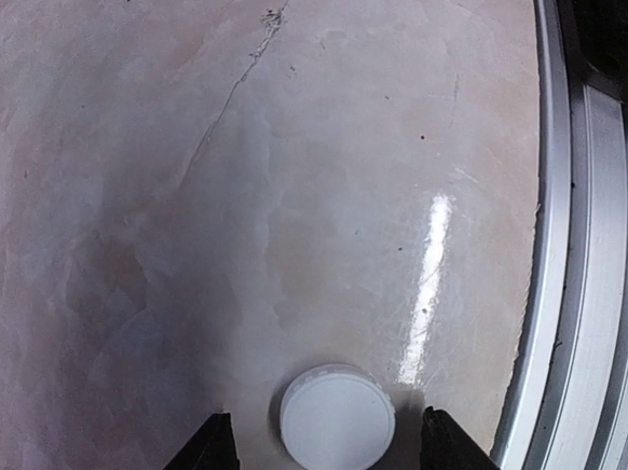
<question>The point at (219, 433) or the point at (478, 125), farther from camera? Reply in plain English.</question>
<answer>The point at (478, 125), by depth.</answer>
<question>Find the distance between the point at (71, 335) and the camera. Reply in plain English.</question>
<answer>Estimated at 100 mm.</answer>
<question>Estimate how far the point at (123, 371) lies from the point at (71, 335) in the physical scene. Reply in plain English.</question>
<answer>Somewhere around 21 mm.</answer>
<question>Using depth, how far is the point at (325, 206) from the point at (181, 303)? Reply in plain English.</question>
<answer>Around 49 mm.</answer>
